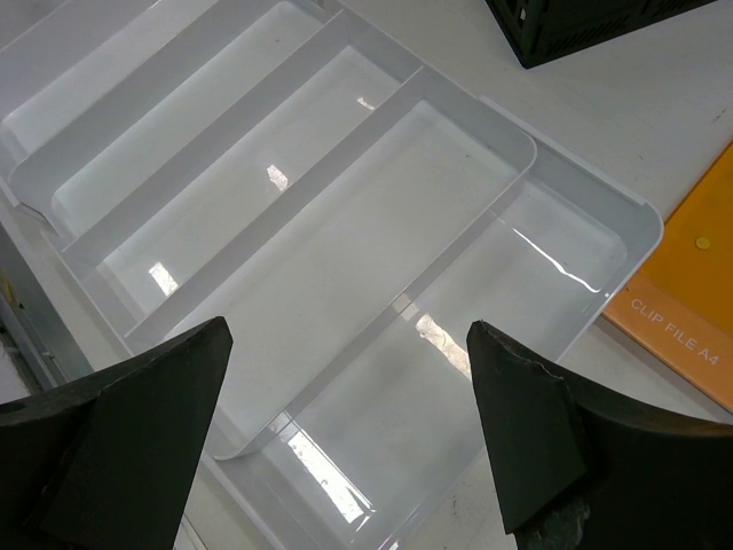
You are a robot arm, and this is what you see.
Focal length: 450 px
farther from camera (pixel (510, 164) vs pixel (212, 39)) ... pixel (212, 39)
lens-to-pixel (345, 119) distance ... 33.4 cm
deeper of pixel (204, 455) and pixel (83, 270) ... pixel (83, 270)
pixel (702, 414) or pixel (111, 227) farther away ... pixel (111, 227)
pixel (345, 119)–pixel (212, 39) distance ... 13.1 cm
d(pixel (702, 414), pixel (204, 455)) ... 27.6 cm
